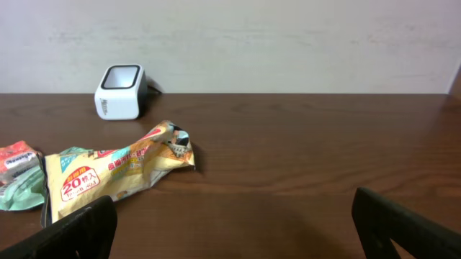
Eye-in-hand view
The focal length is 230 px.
does the gripper need to shift right to line up with the snack bag at (88, 173) No.
how much further forward from the fingertips to the snack bag at (88, 173) 138 mm.
